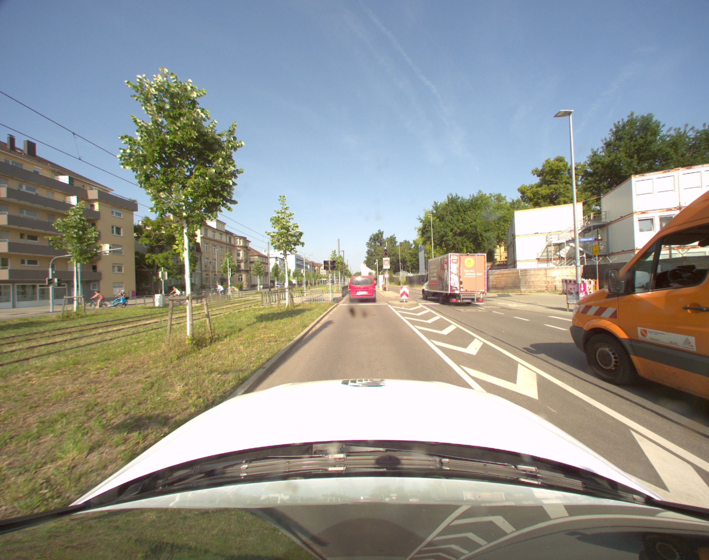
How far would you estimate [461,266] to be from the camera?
14550 mm

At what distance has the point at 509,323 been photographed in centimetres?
909

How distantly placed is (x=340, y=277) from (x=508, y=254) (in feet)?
94.8

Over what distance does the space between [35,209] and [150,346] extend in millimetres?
40850

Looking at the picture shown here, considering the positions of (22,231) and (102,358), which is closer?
(102,358)

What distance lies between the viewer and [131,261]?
41728mm

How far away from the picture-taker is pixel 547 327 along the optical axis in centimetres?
813

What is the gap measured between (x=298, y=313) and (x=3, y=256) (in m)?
38.1

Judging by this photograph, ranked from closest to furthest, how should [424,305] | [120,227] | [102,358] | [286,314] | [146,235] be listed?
1. [102,358]
2. [286,314]
3. [424,305]
4. [120,227]
5. [146,235]

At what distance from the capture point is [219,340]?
666cm

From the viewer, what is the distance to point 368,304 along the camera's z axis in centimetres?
1687

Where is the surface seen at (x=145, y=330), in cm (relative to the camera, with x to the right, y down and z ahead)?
(-805, 193, 998)

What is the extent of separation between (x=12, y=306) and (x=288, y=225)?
36.4 m

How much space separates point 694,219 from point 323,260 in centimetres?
1849

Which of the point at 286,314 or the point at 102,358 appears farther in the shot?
the point at 286,314

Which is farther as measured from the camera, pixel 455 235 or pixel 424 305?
pixel 455 235

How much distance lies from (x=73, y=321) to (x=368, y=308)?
14.8 meters

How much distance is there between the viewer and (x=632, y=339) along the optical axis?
341cm

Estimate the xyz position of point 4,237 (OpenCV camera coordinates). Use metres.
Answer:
(-37.30, -4.23, 27.89)

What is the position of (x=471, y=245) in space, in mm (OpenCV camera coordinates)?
(18177, -5263, 42947)

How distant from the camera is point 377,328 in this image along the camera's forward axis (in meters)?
8.38

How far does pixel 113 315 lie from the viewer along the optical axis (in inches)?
616

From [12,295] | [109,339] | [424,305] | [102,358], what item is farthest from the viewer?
[12,295]
